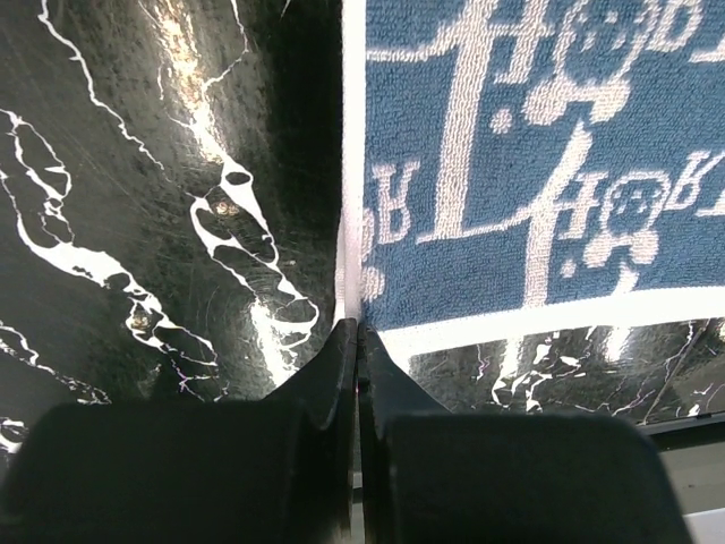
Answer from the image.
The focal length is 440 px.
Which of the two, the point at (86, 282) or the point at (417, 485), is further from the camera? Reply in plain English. My answer is the point at (86, 282).
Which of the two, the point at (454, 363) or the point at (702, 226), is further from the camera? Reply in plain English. My answer is the point at (454, 363).
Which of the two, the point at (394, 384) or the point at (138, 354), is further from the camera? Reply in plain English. My answer is the point at (138, 354).
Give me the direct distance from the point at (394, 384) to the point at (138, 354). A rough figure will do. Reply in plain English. approx 14 cm
